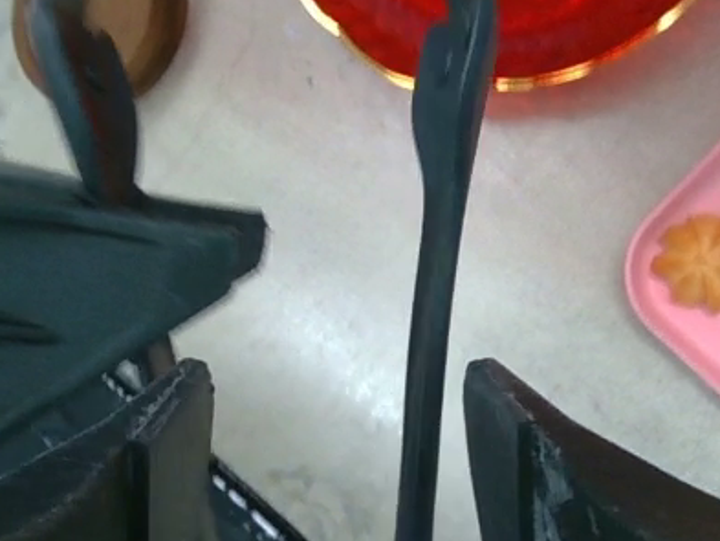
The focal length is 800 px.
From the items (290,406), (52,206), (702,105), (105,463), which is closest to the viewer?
(105,463)

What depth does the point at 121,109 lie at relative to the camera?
16.0cm

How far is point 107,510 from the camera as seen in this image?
7.9 cm

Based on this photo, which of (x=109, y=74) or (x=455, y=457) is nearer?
(x=109, y=74)

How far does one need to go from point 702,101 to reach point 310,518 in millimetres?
283

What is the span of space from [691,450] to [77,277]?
29.7 centimetres

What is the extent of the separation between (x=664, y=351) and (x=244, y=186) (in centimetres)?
23.7

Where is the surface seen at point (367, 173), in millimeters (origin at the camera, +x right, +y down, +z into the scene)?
(3, -50, 418)

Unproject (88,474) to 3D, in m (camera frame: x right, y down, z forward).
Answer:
(-0.030, 0.023, 0.087)

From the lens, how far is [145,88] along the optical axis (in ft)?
1.556

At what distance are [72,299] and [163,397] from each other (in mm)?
32

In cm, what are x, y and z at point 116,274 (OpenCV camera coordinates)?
(-4.3, 0.1, 13.8)

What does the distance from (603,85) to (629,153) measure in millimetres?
34

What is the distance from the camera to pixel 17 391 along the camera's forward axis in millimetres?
140

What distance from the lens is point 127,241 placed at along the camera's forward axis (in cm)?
13.7

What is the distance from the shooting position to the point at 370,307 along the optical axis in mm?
415

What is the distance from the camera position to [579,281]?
1.215 ft

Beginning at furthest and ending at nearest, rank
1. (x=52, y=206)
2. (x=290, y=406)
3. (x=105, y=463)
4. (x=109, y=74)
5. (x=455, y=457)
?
1. (x=290, y=406)
2. (x=455, y=457)
3. (x=109, y=74)
4. (x=52, y=206)
5. (x=105, y=463)

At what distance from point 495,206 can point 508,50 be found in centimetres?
7.3

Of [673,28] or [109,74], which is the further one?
[673,28]

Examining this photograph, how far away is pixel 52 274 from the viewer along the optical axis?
13.7 centimetres

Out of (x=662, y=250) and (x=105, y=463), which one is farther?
(x=662, y=250)

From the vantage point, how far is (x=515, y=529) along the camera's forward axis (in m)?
0.096
